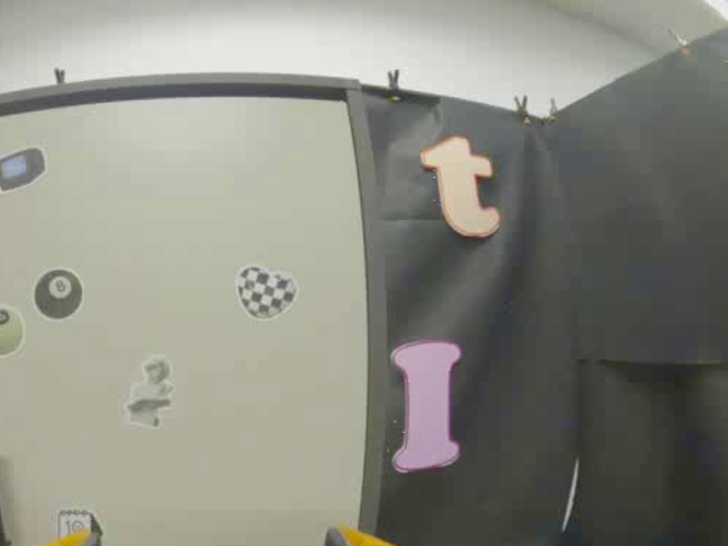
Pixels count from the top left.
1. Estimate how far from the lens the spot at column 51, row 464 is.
28.4 centimetres
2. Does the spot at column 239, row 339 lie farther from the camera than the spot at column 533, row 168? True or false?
false
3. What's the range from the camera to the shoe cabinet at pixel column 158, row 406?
32.3 centimetres
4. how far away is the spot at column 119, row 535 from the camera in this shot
28.9 centimetres
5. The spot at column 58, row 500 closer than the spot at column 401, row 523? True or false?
true
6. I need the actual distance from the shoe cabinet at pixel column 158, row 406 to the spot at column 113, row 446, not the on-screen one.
5.5 centimetres
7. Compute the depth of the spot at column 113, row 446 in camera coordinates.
30.5 centimetres
